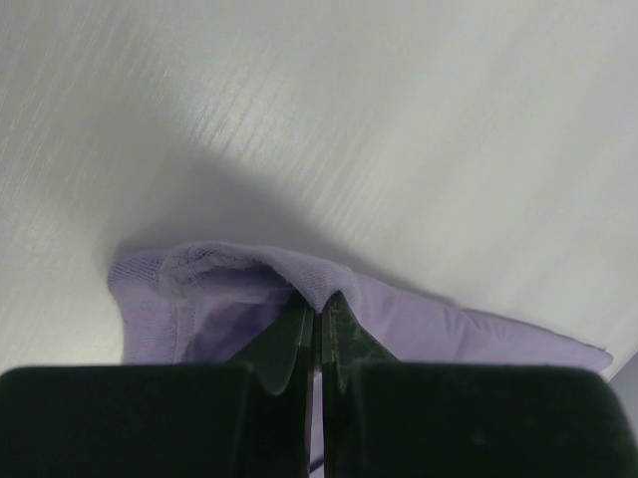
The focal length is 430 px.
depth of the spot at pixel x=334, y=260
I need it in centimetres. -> ~19.2 cm
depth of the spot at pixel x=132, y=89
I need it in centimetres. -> ~11.4 cm
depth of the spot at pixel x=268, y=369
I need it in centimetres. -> ~7.6 cm
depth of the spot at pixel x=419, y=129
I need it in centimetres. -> ~17.6 cm
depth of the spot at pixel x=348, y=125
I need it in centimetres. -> ~15.7 cm
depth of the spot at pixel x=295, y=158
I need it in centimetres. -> ~15.3 cm
